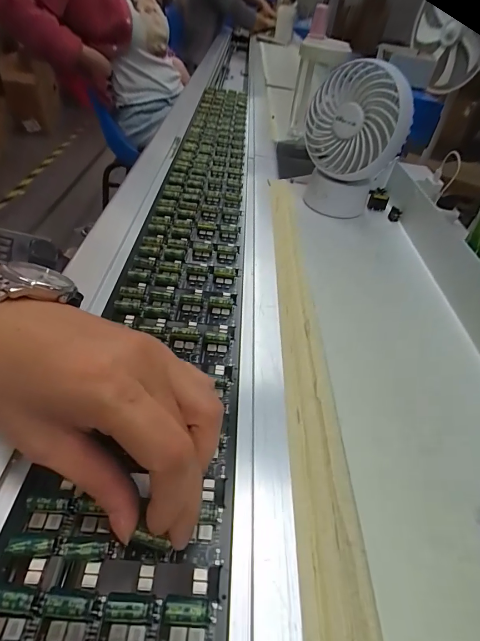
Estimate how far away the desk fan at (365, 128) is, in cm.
40.6
